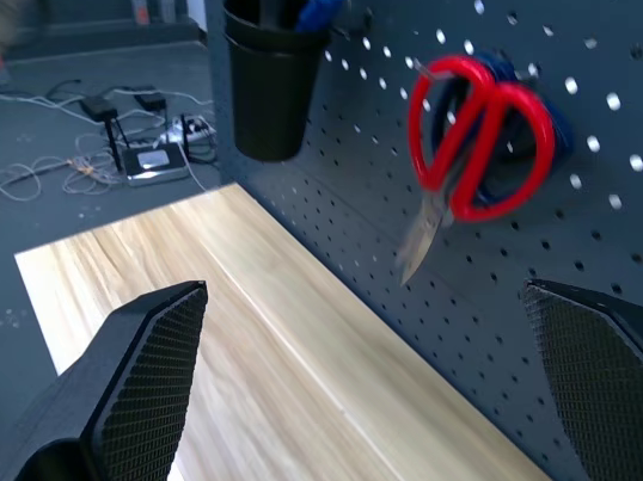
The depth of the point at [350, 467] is 0.368 metres.
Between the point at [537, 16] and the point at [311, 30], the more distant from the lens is the point at [311, 30].
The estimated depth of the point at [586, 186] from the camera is 0.245 metres.
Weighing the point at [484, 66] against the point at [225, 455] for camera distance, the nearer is the point at [484, 66].
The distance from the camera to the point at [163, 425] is 0.076 metres.
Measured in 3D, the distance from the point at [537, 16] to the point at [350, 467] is 0.331 metres.
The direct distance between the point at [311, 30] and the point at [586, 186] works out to 0.195 metres.
